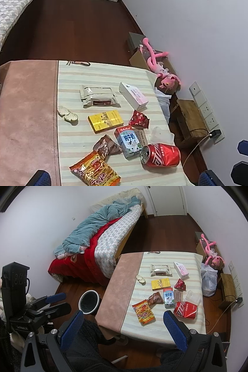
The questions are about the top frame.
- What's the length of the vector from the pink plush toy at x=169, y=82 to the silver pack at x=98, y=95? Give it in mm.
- about 894 mm
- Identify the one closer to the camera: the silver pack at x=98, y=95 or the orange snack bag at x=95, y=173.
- the orange snack bag
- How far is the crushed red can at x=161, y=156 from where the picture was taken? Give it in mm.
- about 460 mm
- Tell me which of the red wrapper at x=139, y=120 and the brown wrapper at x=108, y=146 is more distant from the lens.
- the red wrapper
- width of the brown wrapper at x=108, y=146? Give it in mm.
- about 50 mm
